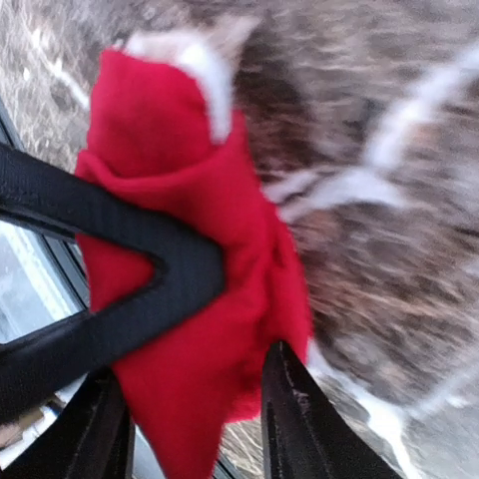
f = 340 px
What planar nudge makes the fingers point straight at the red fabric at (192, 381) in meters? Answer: left 0.002 m, up 0.026 m
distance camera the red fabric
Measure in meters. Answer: 0.074 m
